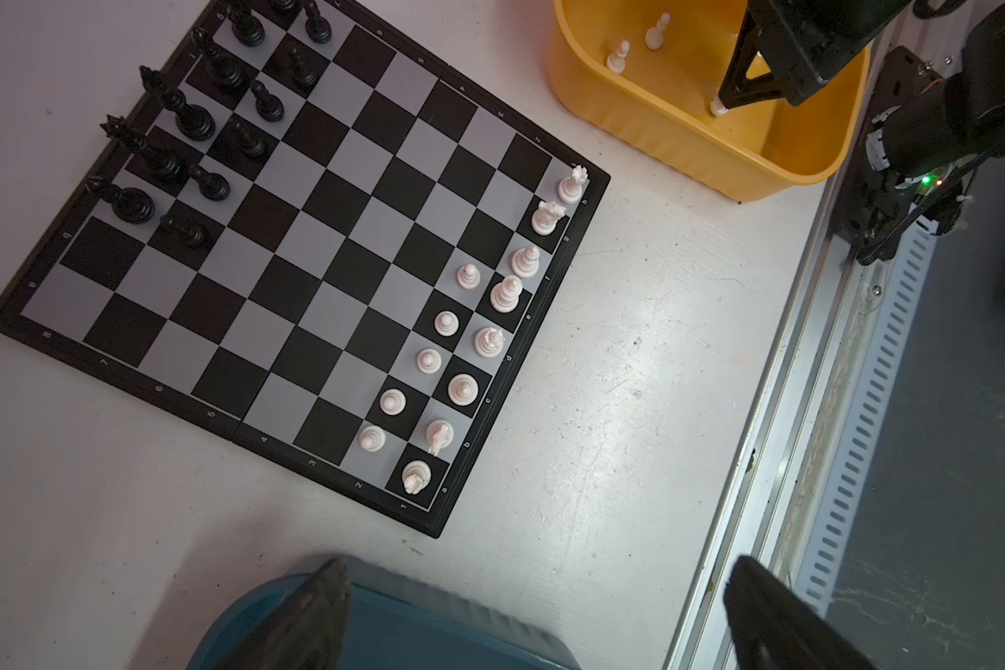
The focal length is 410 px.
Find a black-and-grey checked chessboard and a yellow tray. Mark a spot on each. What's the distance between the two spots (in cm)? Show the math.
Black-and-grey checked chessboard: at (261, 335), depth ≈ 25.8 cm
Yellow tray: at (735, 152), depth ≈ 28.8 cm
Offset across the image ≈ 34.0 cm
Depth offset = 28.8 − 25.8 = 3.0 cm
Total distance = √(offset across the image² + depth offset²) = √(34.0² + 3.0²) = 34.1 cm
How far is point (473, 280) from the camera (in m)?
0.277
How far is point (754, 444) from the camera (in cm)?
34.9
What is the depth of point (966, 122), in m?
0.310
